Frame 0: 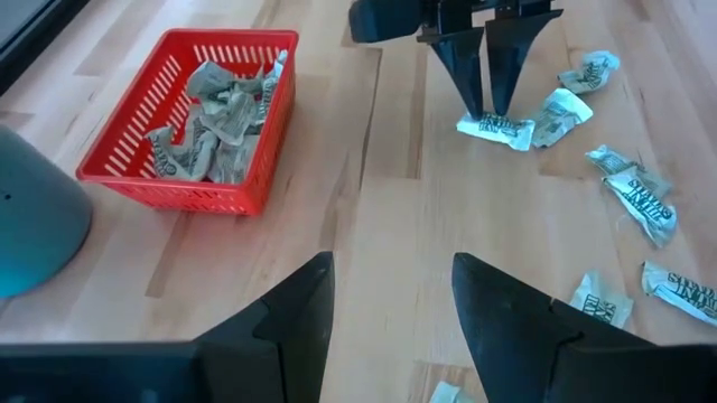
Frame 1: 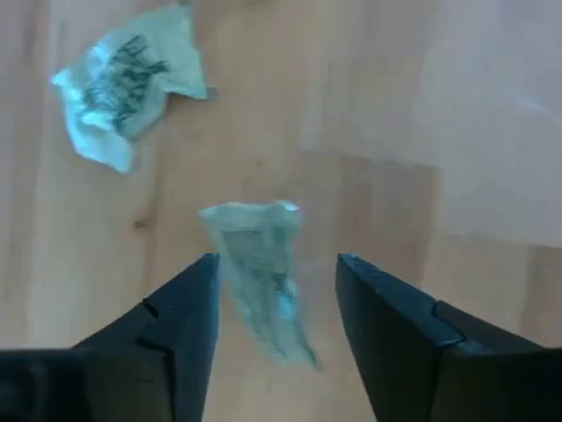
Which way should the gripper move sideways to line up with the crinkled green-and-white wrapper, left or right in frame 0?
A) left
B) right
B)
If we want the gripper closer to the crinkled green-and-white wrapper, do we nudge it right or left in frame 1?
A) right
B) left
B)
